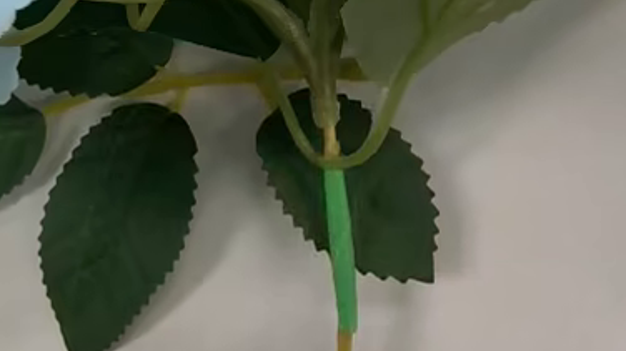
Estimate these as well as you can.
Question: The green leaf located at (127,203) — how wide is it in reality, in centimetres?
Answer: 3.1 centimetres

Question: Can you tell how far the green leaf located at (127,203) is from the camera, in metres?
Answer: 0.137 metres

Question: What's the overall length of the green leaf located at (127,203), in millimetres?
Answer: 54 millimetres

